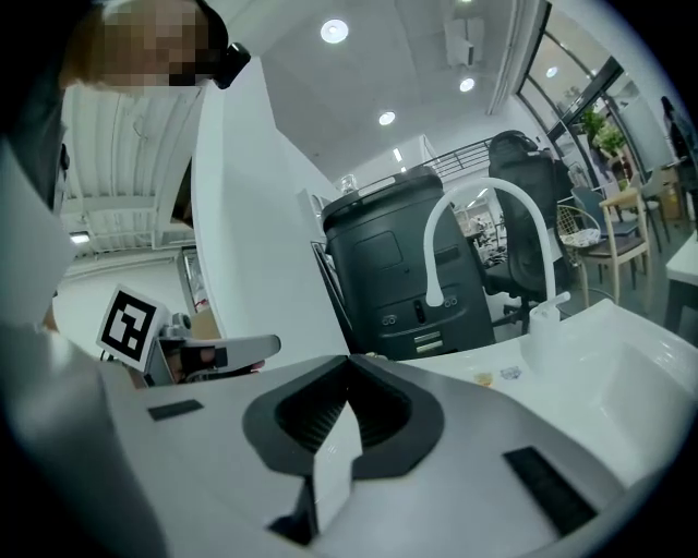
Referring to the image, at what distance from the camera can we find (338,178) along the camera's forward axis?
517.3 cm

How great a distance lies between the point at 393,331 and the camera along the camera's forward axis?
0.587 m

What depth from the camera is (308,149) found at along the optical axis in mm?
4084

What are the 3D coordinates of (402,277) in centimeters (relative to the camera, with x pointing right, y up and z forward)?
(18.8, -0.7, 56.1)

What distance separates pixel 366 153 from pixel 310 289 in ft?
19.077

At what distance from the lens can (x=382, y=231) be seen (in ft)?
1.862

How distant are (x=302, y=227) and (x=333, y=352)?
38.1cm

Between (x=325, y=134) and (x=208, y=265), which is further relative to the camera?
(x=325, y=134)

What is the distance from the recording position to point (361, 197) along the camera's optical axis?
0.517 meters

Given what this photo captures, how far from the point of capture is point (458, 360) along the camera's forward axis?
30.0 centimetres

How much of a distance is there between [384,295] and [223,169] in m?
0.606

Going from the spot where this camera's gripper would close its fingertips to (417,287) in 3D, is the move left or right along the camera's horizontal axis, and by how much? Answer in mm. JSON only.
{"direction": "right", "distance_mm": 244}

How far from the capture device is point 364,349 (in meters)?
0.644

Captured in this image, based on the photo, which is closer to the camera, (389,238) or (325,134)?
(389,238)

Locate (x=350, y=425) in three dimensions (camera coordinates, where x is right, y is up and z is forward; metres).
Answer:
(0.002, -0.292, 0.254)

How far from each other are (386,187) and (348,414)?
24.90 inches

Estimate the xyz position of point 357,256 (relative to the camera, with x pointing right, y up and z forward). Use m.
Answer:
(0.029, 0.069, 0.605)

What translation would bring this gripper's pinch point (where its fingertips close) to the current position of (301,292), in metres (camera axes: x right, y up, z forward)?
(-0.115, 0.009, 0.302)

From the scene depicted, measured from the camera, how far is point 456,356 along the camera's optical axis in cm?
30.8

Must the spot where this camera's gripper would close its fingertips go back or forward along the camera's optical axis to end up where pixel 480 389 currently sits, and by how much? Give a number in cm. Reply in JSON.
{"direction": "back", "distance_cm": 5.4}

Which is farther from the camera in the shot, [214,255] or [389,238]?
[389,238]

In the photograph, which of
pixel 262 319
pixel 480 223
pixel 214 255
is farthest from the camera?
pixel 480 223

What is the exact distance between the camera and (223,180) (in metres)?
0.286

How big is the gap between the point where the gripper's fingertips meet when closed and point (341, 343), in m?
0.405

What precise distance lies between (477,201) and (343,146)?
4264 mm

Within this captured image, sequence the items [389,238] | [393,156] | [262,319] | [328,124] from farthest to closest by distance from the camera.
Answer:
1. [393,156]
2. [328,124]
3. [389,238]
4. [262,319]

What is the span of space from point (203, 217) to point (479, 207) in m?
5.689
